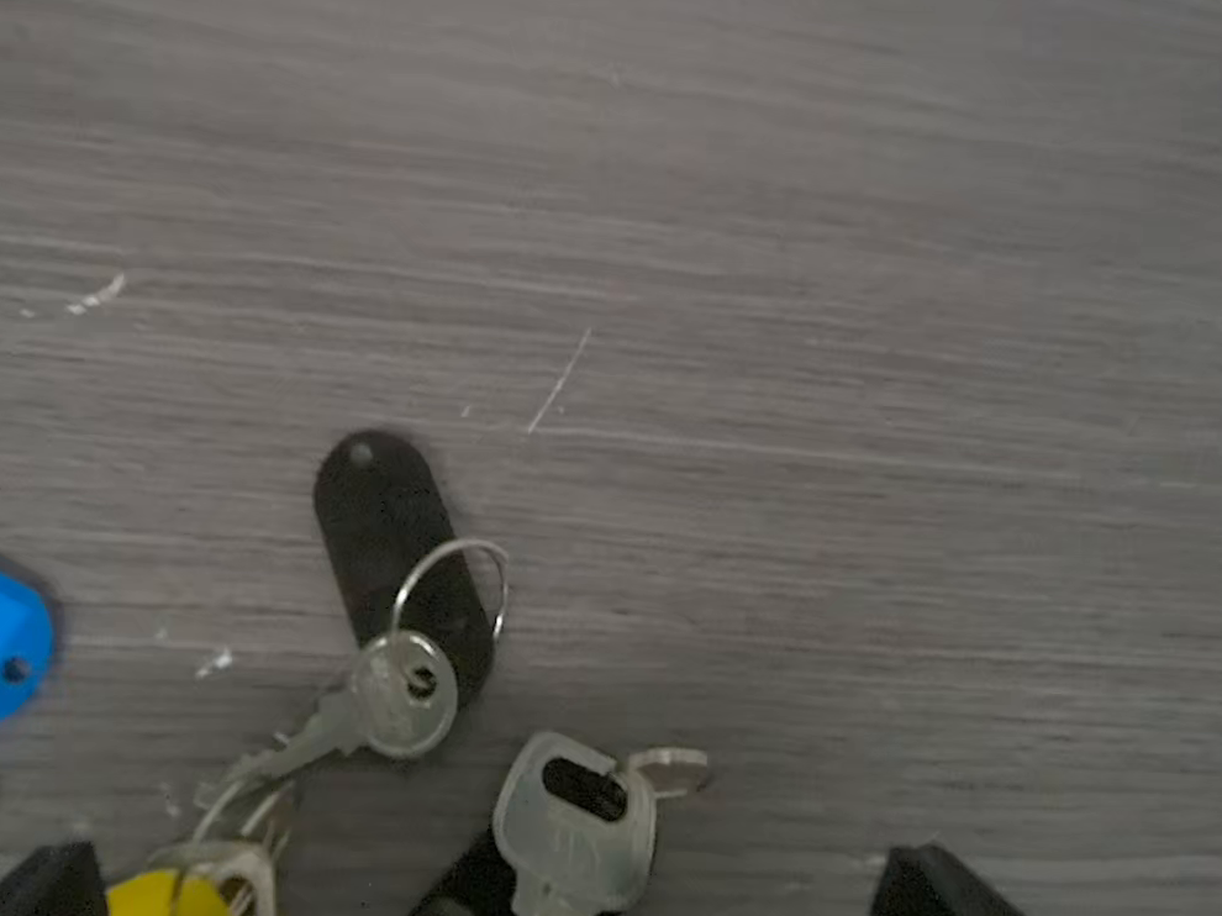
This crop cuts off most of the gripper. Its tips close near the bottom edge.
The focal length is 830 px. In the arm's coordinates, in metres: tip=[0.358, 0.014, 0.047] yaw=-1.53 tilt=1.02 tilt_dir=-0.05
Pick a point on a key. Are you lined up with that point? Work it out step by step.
Key: at (577, 804)
Spot straight below the gripper: (487, 899)
Gap right in the image ≈ 0.015 m
Gap up in the image ≈ 0.012 m
Image right, in the arm's axes = (cos(yaw), sin(yaw)) = (cos(-1.53), sin(-1.53)) = (0.041, -0.999)
Image up, in the arm's axes = (-sin(yaw), cos(yaw)) = (0.999, 0.041)
Move = gap right × image right + gap up × image up = 0.015 × (0.041, -0.999) + 0.012 × (0.999, 0.041) = (0.013, -0.014) m
New position = tip + move = (0.358, 0.014) + (0.013, -0.014) = (0.371, 0.000) m
Length of the move = √(0.013² + (-0.014)²) = 0.019 m
Lined up (within 0.02 m)? 0.019 < 0.02, so yes
